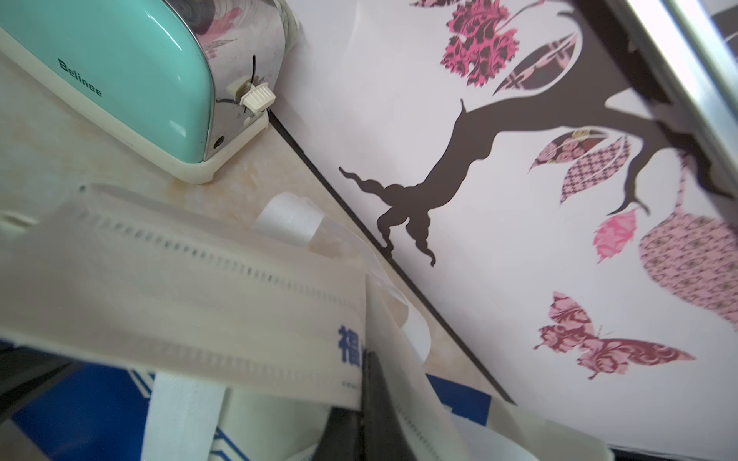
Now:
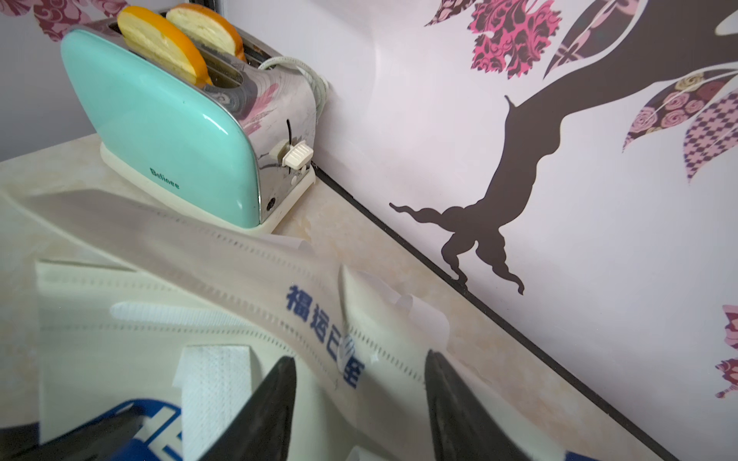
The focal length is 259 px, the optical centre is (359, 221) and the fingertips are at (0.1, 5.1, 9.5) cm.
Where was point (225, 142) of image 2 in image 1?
[179, 60]
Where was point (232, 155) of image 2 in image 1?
[185, 77]
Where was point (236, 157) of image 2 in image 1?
[190, 82]
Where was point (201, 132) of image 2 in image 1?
[147, 38]
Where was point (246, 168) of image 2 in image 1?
[200, 98]
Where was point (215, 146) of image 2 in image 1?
[164, 61]
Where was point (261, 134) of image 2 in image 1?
[223, 64]
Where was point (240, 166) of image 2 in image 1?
[194, 94]
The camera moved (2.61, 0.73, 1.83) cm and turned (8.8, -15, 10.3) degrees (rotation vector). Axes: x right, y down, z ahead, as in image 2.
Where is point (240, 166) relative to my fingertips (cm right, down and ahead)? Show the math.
Same point in image 1: (194, 94)
Lens distortion: small
Corrected for the turn = (194, 94) rotated by (-8.8, 15, -10.3) degrees = (270, 172)
Shift in x = 270 - 240 = 30 px
Pixels from centre = 270 - 359 = -89 px
Depth = (focal length * move right - pixels from centre * move ahead) / shift = (259 * 2.61 - (-89) * 1.83) / 30 = (675.99 - (-162.87)) / 30 = 838.86 / 30 = 28.0 cm
Right of the camera ≈ -12.9 cm
Down from the camera ≈ -5.5 cm
From the fingertips = (right, down, depth) - fingertips = (-12.9, -5.5, 28.0) - (0.1, 5.1, 9.5) = (-13.0, -10.6, 18.5) cm
Would the fingertips close on that exact spot? no
